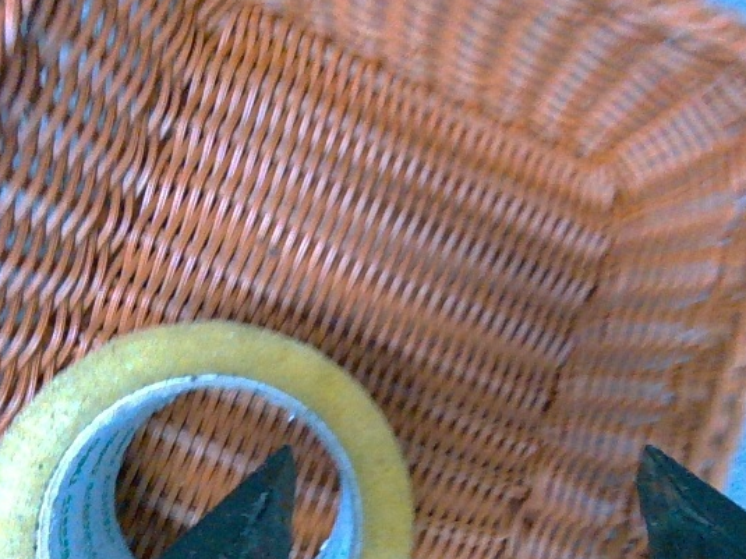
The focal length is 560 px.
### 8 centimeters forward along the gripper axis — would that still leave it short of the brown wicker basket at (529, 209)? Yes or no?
Yes.

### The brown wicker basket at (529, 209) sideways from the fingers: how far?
3.8 centimeters to the right.

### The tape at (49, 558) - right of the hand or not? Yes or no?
No.

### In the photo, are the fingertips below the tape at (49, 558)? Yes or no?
No.

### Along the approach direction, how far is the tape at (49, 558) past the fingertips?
About 1.4 centimeters, forward only.

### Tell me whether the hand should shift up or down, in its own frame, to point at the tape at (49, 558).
You'd move down.

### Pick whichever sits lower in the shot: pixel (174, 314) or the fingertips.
In the shot, the fingertips appear lower than pixel (174, 314).

